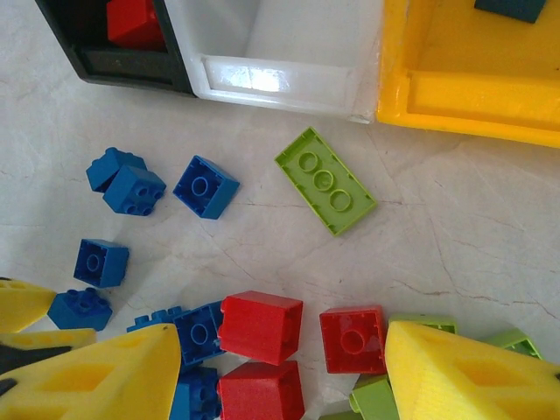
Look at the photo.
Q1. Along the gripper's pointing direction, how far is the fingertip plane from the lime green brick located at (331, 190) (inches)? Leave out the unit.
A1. 4.9

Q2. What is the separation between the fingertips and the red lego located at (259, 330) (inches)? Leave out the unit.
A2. 4.2

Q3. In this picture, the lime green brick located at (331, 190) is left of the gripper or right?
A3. right

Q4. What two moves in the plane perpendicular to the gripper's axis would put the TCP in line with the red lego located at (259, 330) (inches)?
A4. left: 0.4, down: 2.9

